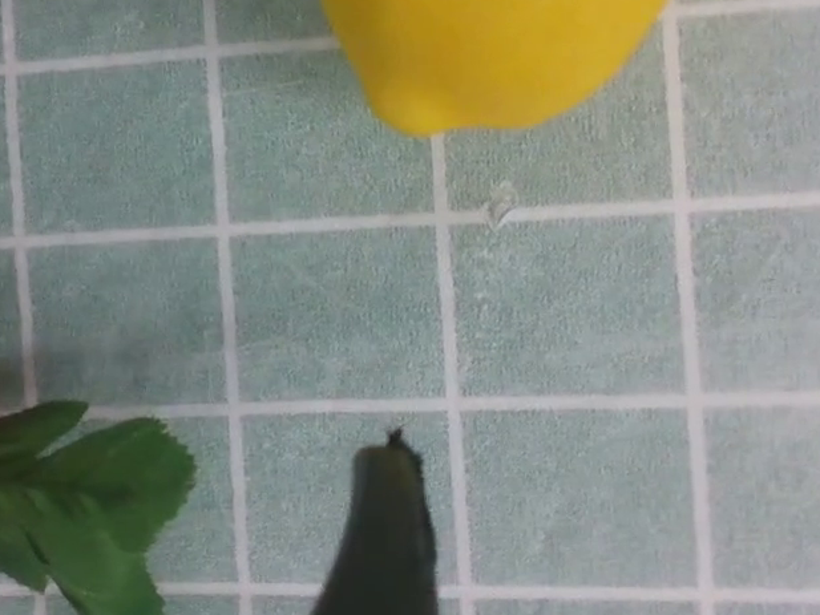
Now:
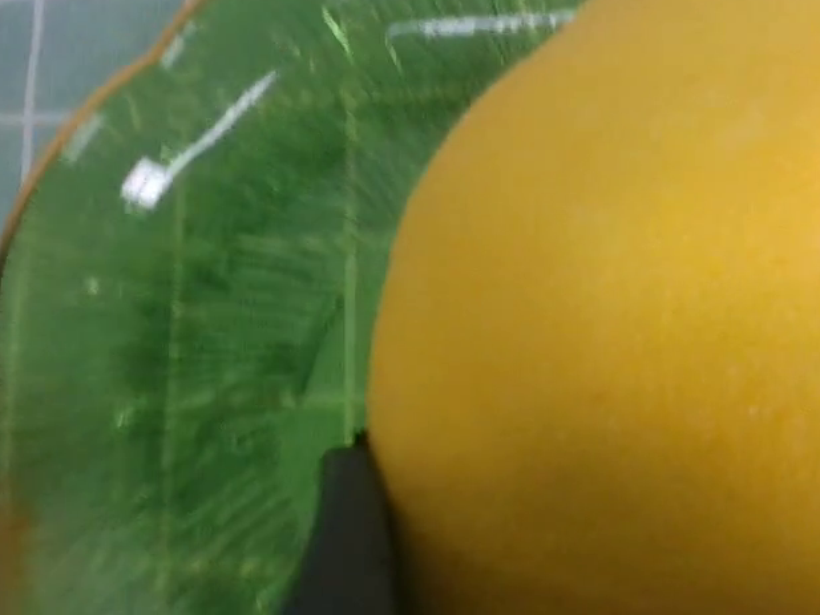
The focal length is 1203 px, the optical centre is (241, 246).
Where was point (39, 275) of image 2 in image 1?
out of view
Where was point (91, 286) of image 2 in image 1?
out of view
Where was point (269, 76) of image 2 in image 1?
out of view
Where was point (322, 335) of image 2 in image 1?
out of view
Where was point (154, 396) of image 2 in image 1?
out of view
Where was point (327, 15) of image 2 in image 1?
out of view
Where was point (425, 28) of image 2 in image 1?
out of view
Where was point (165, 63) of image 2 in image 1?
out of view
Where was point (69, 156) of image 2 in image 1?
out of view
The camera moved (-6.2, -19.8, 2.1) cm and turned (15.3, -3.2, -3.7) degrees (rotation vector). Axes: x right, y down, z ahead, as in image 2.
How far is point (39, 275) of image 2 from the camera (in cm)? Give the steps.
In image 1: out of view, so can't triangulate
Depth by eye ≈ 31.3 cm
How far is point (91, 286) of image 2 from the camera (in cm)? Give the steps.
In image 1: out of view, so can't triangulate
Depth by eye ≈ 32.1 cm
